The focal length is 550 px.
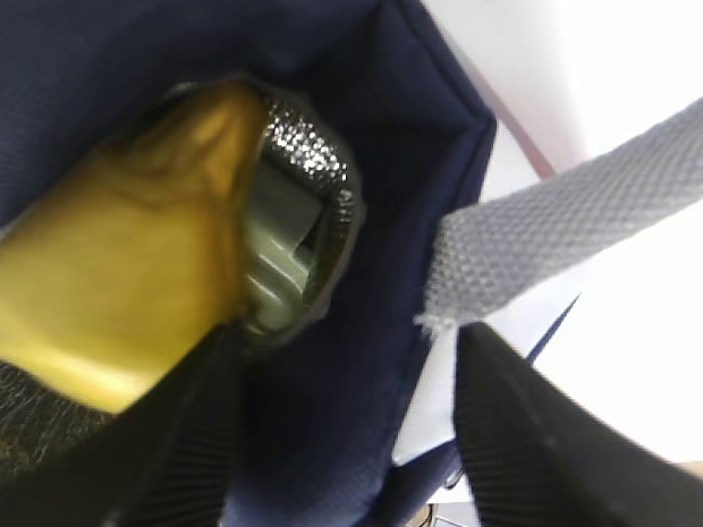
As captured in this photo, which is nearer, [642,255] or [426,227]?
[426,227]

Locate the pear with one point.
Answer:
(112, 298)

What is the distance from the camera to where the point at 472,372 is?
0.104 metres

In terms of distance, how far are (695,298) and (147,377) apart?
0.631 ft

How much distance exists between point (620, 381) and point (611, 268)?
71mm

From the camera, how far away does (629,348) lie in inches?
9.37

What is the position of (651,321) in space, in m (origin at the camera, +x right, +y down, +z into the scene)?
(0.119, 0.023, 0.223)

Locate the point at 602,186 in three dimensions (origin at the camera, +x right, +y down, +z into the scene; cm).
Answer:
(4.7, -1.4, 10.4)

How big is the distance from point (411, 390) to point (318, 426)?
2.1 centimetres

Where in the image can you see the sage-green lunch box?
(284, 252)

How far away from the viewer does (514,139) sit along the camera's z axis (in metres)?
0.186

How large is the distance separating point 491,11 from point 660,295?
12.6 centimetres

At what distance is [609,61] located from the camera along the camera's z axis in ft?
0.517

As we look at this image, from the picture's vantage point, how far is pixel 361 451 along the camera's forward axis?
0.387 ft

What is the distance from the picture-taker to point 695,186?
0.097m

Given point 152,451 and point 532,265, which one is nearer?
point 152,451

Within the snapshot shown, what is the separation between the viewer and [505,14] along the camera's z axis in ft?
0.518

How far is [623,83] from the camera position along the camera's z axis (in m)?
0.160

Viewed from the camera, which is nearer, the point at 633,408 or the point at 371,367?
the point at 371,367
